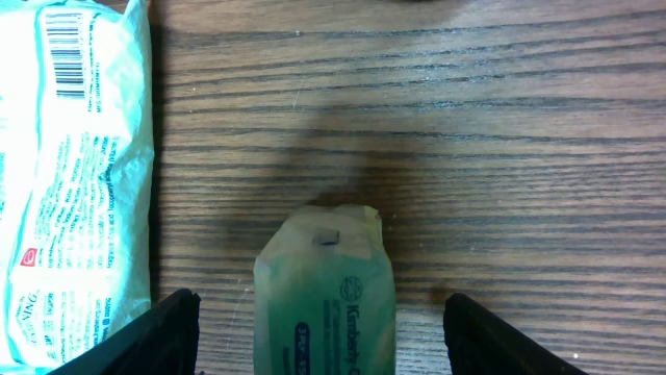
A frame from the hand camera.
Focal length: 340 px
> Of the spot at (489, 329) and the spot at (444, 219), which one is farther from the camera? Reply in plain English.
the spot at (444, 219)
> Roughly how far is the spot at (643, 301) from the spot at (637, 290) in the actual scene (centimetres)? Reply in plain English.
approx 0.4cm
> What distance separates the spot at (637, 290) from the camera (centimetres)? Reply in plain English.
Depth: 9.9cm.
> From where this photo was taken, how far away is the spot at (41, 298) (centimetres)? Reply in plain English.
9.4cm, roughly.
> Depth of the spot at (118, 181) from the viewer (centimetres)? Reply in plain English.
Somewhere near 9.7cm.
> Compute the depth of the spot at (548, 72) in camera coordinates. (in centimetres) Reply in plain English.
I'd estimate 9.5cm.
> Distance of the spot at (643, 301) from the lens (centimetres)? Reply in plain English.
9.9cm, roughly.
